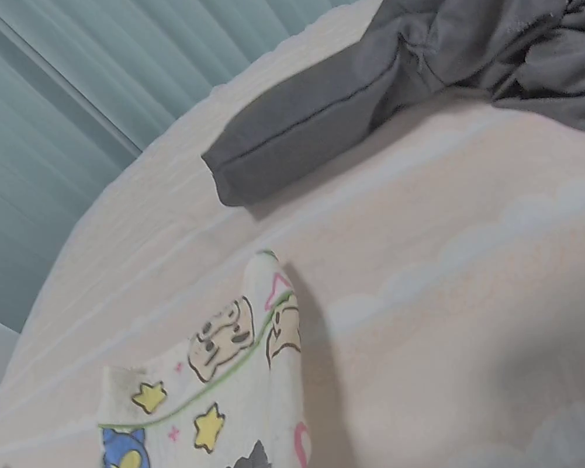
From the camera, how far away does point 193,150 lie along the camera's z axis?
50.2cm

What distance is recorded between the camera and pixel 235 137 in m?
0.180

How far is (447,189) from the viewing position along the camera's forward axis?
0.465 ft

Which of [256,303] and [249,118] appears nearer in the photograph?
[256,303]

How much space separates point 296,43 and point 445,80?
27.20 inches

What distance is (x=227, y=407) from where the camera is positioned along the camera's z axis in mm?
113

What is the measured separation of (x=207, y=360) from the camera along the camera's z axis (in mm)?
138

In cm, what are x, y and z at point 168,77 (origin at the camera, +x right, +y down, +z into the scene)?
(-47.1, -63.8, 111.0)

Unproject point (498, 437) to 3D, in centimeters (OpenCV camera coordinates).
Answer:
(6.2, 5.4, 6.4)

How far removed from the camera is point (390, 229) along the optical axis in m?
0.144

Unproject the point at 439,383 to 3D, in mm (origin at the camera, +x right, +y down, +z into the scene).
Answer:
(49, 46, 85)

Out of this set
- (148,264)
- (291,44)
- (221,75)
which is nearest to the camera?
(148,264)

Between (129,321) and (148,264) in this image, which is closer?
(129,321)

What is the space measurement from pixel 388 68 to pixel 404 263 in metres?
0.103

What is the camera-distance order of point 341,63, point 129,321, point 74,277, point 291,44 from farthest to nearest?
1. point 291,44
2. point 74,277
3. point 129,321
4. point 341,63

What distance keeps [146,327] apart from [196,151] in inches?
13.52

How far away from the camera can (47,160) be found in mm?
1150

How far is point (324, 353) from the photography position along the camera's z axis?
0.381 ft

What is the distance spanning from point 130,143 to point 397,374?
55.46 inches

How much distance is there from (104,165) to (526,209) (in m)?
1.503

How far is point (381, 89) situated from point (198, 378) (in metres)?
0.178

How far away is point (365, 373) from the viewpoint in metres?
0.101

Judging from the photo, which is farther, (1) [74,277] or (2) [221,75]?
(2) [221,75]
